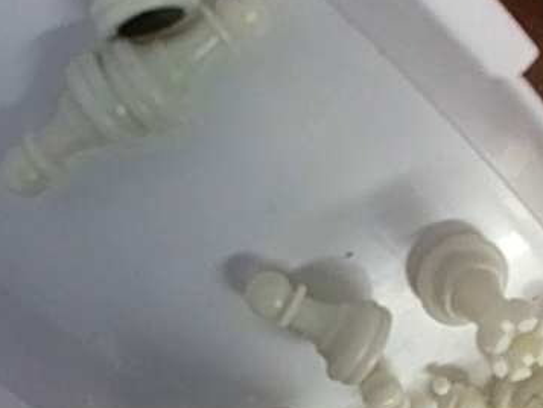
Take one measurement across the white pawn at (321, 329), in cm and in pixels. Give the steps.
Real size: about 2.4 cm
Edge pixels: (248, 305), (383, 350)
Size in the image = sqrt((383 - 248)^2 + (350 - 305)^2) = 142 px
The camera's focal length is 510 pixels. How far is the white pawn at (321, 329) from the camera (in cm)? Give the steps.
Depth = focal length * real size / size in the image = 510 * 2.4 / 142 = 8.6 cm
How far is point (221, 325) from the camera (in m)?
0.09
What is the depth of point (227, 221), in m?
0.09
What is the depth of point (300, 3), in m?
0.08
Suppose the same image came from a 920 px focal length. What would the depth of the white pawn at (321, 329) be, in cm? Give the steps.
Depth = focal length * real size / size in the image = 920 * 2.4 / 142 = 15.5 cm
